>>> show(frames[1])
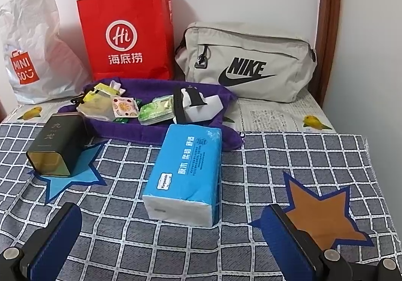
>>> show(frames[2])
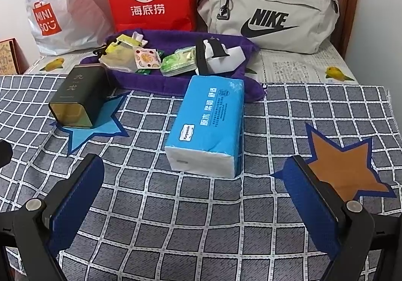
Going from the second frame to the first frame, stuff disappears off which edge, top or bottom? bottom
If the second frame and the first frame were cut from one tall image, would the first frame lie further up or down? up
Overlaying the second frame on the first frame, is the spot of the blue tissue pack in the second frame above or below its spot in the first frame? above
